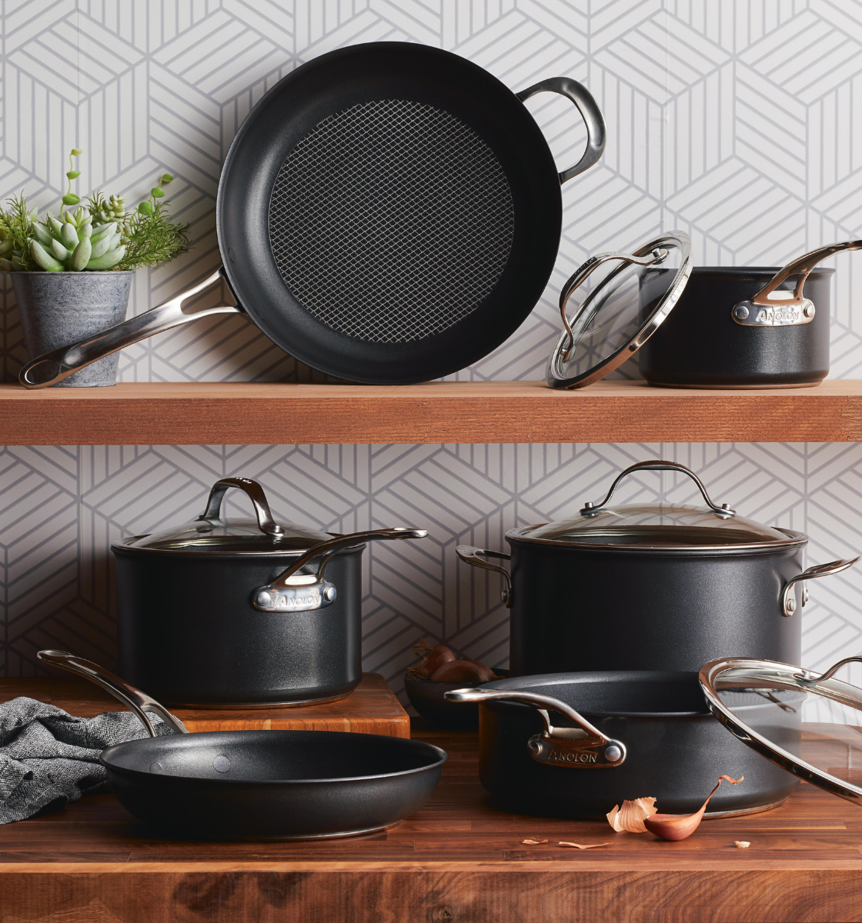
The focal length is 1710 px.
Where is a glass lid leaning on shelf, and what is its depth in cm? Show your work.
Position in the image: (616, 308)
Edges: (548, 382), (685, 234)
Apparent span = √((685 − 548)² + (382 − 234)²) = 202 px
True span ≈ 17.7 cm
Depth = focal length × true span / apparent span = 1710 × 17.7 / 202 = 149.8 cm
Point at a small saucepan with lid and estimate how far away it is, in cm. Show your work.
Position in the image: (241, 608)
Edges: (119, 613), (424, 532)
Apparent span = √((424 − 119)² + (613 − 532)²) = 316 px
True span ≈ 26.9 cm
Depth = focal length × true span / apparent span = 1710 × 26.9 / 316 = 145.6 cm
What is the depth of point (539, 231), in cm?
157.3
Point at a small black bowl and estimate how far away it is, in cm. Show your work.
Position in the image: (442, 706)
Edges: (405, 691), (478, 710)
Apparent span = √((478 − 405)² + (710 − 691)²) = 75 px
True span ≈ 7.0 cm
Depth = focal length × true span / apparent span = 1710 × 7.0 / 75 = 159.6 cm
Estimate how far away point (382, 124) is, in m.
1.565
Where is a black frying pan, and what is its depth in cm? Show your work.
Position in the image: (379, 217)
Edges: (24, 383), (597, 115)
Apparent span = √((597 − 24)² + (383 − 115)²) = 633 px
True span ≈ 58.0 cm
Depth = focal length × true span / apparent span = 1710 × 58.0 / 633 = 156.7 cm
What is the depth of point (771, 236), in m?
1.663
